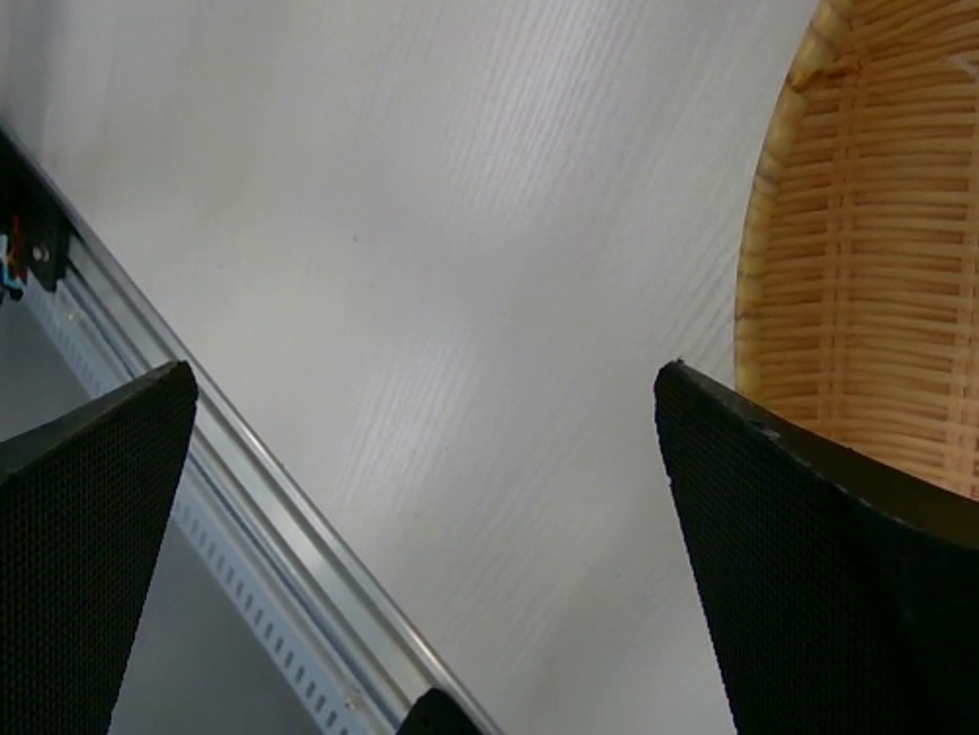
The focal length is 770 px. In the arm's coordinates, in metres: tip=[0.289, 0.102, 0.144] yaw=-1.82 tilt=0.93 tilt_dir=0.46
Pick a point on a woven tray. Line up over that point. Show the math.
Woven tray: pixel (901, 303)
Going straight down, the gripper lands at: (695, 270)
Error right in the image ≈ 0.061 m
Error up in the image ≈ 0.001 m
Image right, in the arm's axes = (cos(yaw), sin(yaw)) = (cos(-1.82), sin(-1.82)) = (-0.247, -0.969)
Image up, in the arm's axes = (-sin(yaw), cos(yaw)) = (0.969, -0.247)
Move = error right × image right + error up × image up = 0.061 × (-0.247, -0.969) + 0.001 × (0.969, -0.247) = (-0.014, -0.059) m
Target = tip + move = (0.289, 0.102) + (-0.014, -0.059) = (0.275, 0.043) m
Distance to move = √((-0.014)² + (-0.059)²) = 0.061 m
Lined up before moving (within 0.02 m)? 0.061 ≥ 0.02, so no
